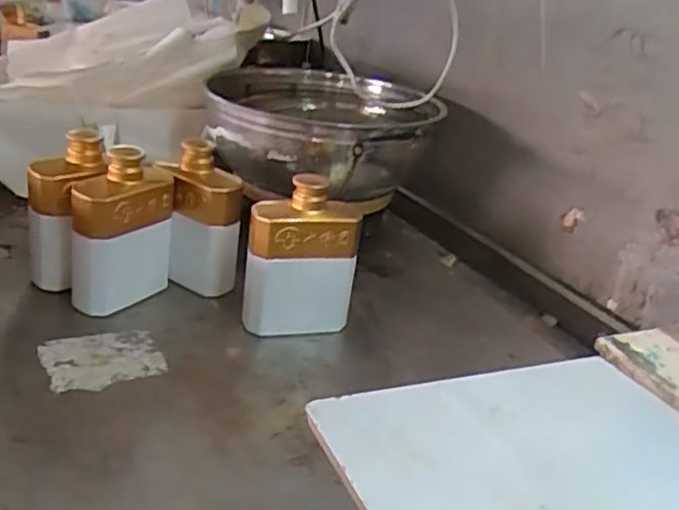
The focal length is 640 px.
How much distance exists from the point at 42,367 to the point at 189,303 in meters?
0.178

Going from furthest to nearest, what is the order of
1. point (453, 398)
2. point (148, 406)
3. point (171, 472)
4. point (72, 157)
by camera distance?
point (72, 157) → point (148, 406) → point (171, 472) → point (453, 398)

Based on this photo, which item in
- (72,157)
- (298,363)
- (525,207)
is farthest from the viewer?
(525,207)

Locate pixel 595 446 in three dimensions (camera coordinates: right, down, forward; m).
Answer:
(0.183, 0.137, 0.473)

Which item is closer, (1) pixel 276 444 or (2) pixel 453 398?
(2) pixel 453 398

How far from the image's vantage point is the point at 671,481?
474mm

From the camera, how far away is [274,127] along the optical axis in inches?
29.52

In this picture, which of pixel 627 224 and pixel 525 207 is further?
pixel 525 207

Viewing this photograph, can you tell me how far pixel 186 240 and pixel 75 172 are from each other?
0.137m

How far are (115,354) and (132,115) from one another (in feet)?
1.464

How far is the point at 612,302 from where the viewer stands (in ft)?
2.416

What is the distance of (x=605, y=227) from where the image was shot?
0.731 m

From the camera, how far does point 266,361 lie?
635mm

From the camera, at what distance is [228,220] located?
67.7 centimetres

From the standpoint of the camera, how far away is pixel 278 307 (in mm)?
651

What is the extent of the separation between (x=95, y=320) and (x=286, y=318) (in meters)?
0.203

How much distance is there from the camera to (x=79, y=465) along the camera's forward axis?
1.569ft

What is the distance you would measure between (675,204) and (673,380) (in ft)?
0.868

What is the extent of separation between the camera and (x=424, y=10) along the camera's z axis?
1.018 m

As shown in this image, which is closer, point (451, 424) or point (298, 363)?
point (451, 424)

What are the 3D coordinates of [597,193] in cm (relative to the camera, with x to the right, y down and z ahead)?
(28.8, -6.9, 73.7)

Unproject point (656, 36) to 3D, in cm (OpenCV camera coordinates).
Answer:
(30.4, -21.1, 63.9)

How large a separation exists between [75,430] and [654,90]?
0.618 meters
